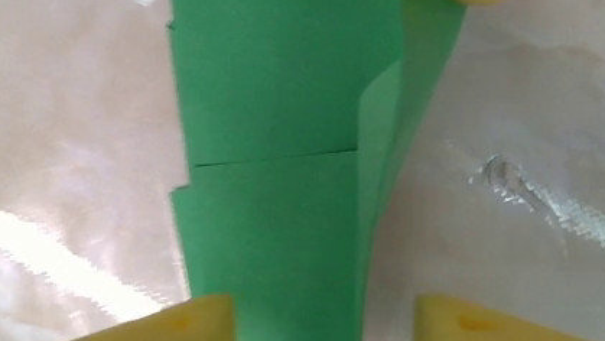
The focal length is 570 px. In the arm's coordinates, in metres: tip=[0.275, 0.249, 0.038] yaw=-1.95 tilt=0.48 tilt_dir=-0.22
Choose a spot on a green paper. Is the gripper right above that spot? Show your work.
Green paper: pixel (301, 129)
Going straight down, the gripper lands at: (335, 278)
Gap right in the image ≈ -0.007 m
Gap up in the image ≈ 0.032 m
Image right, in the arm's axes = (cos(yaw), sin(yaw)) = (cos(-1.95), sin(-1.95)) = (-0.370, -0.929)
Image up, in the arm's axes = (-sin(yaw), cos(yaw)) = (0.929, -0.370)
Move = gap right × image right + gap up × image up = -0.007 × (-0.370, -0.929) + 0.032 × (0.929, -0.370) = (0.032, -0.005) m
Target = tip + move = (0.275, 0.249) + (0.032, -0.005) = (0.307, 0.244) m
Distance to move = √(0.032² + (-0.005)²) = 0.032 m
Lined up (within 0.02 m)? 0.032 ≥ 0.02, so no
